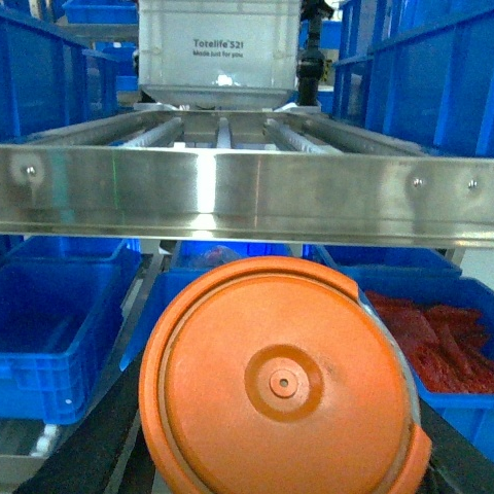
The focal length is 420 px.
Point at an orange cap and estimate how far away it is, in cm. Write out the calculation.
Pixel: (275, 388)
Opposite edges: (141, 375), (402, 375)
Apparent size = 402 - 141 = 261 px
True size ~ 4.2 cm
Distance = focal length * true size / apparent size = 420 * 4.2 / 261 = 6.8 cm
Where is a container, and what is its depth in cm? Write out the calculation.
Pixel: (222, 54)
Opposite edges: (140, 54), (296, 54)
Apparent size = 296 - 140 = 156 px
True size ~ 36.5 cm
Distance = focal length * true size / apparent size = 420 * 36.5 / 156 = 98.3 cm
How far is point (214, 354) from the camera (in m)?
0.067
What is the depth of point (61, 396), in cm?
76.6
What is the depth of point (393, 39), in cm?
67.6
